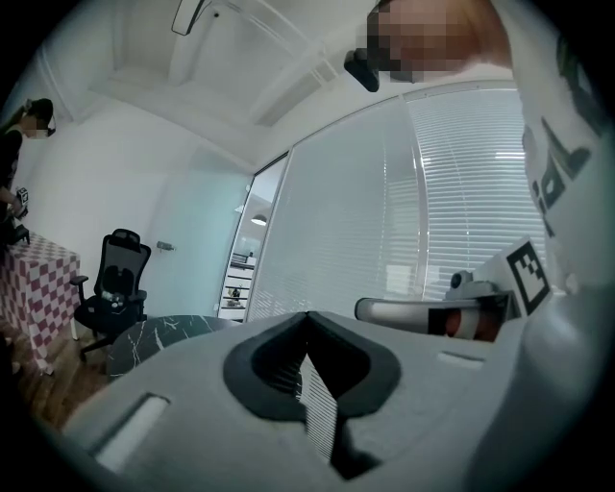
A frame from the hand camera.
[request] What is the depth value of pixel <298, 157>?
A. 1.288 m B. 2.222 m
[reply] A.
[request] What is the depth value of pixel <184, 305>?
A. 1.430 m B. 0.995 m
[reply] A.
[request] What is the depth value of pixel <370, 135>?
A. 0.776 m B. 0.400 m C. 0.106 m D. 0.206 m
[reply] A.
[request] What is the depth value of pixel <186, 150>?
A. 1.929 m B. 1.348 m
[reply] B.
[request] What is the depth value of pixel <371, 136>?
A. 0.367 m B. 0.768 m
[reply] B.
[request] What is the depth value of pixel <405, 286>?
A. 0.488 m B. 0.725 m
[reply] A.
